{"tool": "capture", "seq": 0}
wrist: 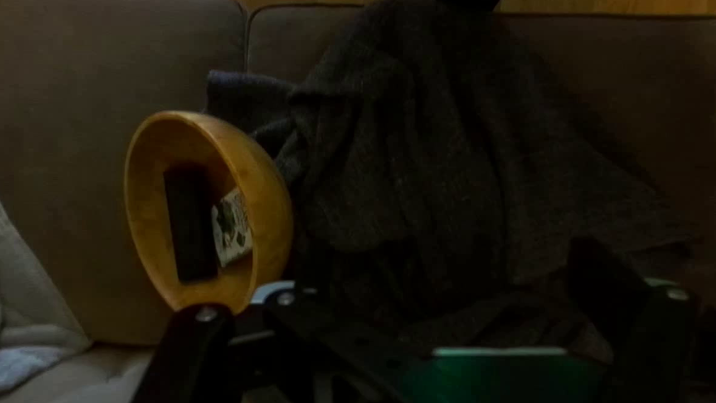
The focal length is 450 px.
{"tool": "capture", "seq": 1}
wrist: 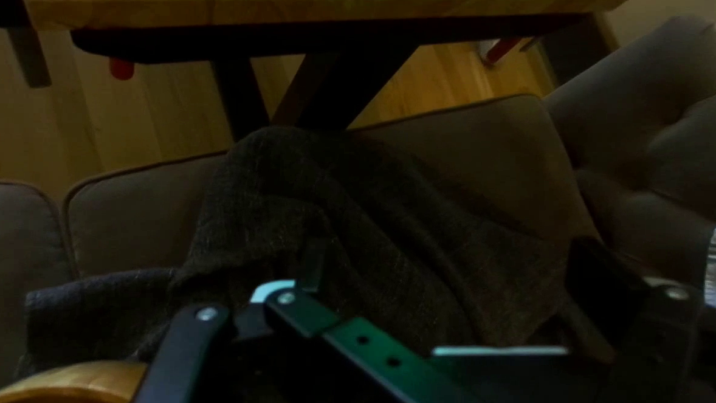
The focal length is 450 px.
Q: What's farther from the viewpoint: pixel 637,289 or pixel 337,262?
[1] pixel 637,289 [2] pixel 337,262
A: 2
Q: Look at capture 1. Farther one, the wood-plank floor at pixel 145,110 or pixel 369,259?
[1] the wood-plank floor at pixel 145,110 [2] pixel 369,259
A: 1
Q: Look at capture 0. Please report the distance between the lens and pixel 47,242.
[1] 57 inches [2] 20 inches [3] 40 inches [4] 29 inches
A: 4
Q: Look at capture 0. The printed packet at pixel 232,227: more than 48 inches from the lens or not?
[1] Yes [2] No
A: 2
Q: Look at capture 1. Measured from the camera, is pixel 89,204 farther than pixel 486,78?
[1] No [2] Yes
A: 1
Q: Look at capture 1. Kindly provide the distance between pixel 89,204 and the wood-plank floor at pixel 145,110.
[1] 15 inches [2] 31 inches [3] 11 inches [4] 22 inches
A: 4
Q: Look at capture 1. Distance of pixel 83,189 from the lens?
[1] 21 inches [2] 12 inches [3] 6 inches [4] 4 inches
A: 1
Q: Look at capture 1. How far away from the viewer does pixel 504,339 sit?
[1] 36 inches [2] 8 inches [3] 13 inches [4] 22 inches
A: 4
